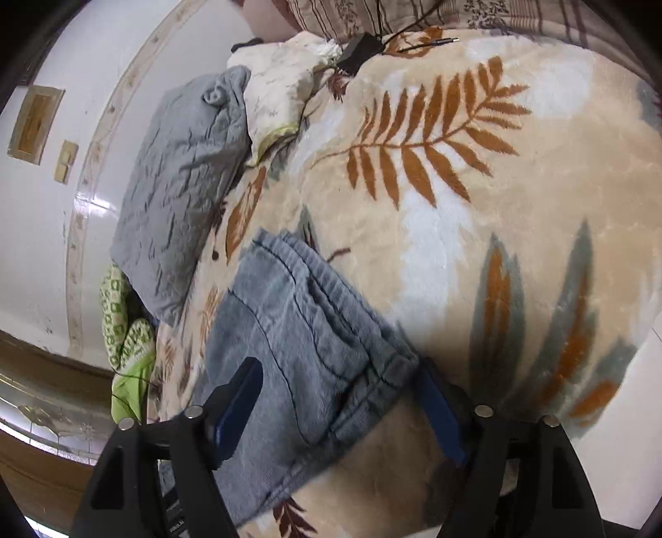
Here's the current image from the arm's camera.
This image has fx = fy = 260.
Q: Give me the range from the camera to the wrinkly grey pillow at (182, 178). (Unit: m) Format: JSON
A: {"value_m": 0.395}
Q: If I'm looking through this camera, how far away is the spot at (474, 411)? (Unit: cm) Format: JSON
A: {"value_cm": 6.7}
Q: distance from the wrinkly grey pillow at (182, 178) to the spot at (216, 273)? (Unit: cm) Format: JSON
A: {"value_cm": 21.4}
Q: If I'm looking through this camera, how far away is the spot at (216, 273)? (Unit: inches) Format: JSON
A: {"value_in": 15.6}
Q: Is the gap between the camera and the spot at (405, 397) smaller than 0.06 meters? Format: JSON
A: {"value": false}
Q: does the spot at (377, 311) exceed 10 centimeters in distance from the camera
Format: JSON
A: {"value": true}
